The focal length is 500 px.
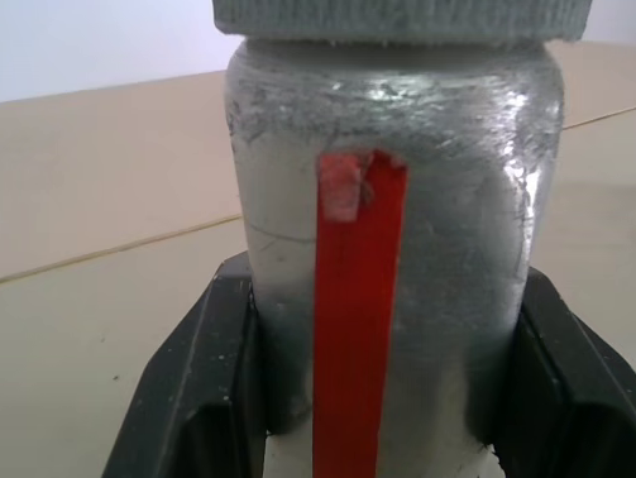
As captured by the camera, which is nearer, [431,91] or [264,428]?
[431,91]

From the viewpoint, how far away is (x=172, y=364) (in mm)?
63

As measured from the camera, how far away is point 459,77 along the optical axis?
5.6cm

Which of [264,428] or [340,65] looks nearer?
[340,65]

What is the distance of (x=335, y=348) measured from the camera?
6.1 cm

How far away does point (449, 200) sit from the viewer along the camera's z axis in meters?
0.057

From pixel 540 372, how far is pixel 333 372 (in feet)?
0.086

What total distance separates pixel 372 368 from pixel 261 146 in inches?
1.21

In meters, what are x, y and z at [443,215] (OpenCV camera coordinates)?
(0.014, -0.003, 0.057)

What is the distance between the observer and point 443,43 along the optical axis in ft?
0.182

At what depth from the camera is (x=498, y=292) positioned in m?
0.063

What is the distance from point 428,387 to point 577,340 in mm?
21

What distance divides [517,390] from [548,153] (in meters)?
0.032

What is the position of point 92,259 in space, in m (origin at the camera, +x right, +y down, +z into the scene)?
(-0.108, 0.010, 0.241)

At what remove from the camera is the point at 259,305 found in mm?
71

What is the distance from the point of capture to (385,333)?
6.1 cm

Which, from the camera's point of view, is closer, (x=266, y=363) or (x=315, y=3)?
(x=315, y=3)

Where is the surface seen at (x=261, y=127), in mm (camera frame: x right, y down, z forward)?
(-7, -14, 61)

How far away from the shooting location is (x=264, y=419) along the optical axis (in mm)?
77

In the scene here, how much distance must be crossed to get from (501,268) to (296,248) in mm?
25

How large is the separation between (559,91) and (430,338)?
0.035 metres
